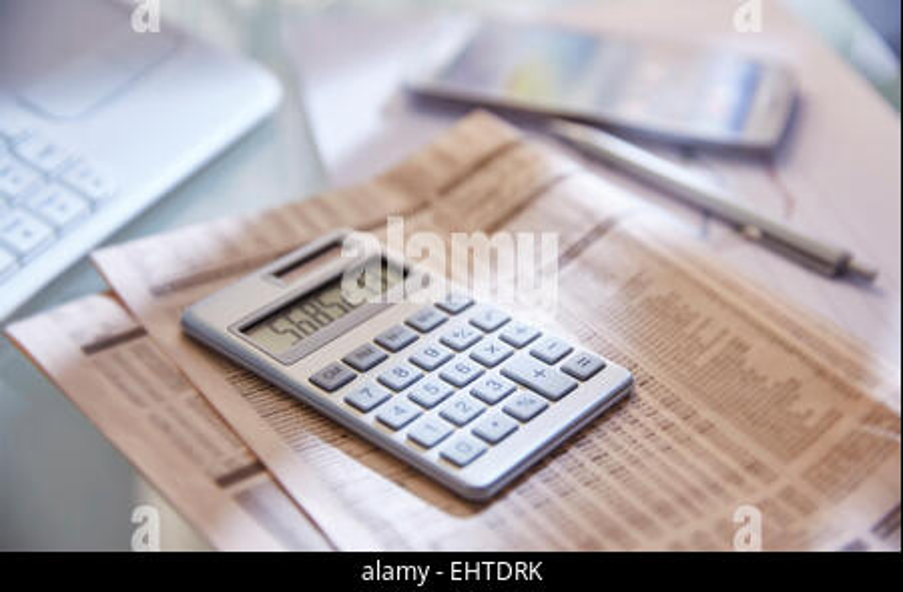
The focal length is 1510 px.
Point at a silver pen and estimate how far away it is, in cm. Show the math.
Location: (711, 199)
Edges: (550, 123), (871, 279)
Size in pixels = sqrt((871 - 550)^2 + (279 - 123)^2) = 357 px
True size ≈ 10.8 cm
Distance from the camera = focal length * true size / size in pixels = 1510 * 10.8 / 357 = 45.7 cm
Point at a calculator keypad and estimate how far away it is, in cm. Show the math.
Location: (460, 378)
Edges: (316, 384), (605, 366)
Size in pixels = sqrt((605 - 316)^2 + (384 - 366)^2) = 290 px
True size ≈ 7.0 cm
Distance from the camera = focal length * true size / size in pixels = 1510 * 7.0 / 290 = 36.4 cm
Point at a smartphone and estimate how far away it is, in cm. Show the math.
Location: (613, 81)
Edges: (424, 57), (789, 105)
Size in pixels = sqrt((789 - 424)^2 + (105 - 57)^2) = 368 px
True size ≈ 12.4 cm
Distance from the camera = focal length * true size / size in pixels = 1510 * 12.4 / 368 = 50.9 cm
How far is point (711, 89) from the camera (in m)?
0.50
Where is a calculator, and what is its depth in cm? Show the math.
Location: (408, 364)
Edges: (211, 296), (588, 420)
Size in pixels = sqrt((588 - 211)^2 + (420 - 296)^2) = 397 px
True size ≈ 9.8 cm
Distance from the camera = focal length * true size / size in pixels = 1510 * 9.8 / 397 = 37.3 cm
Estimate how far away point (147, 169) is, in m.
0.45
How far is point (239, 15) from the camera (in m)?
0.57
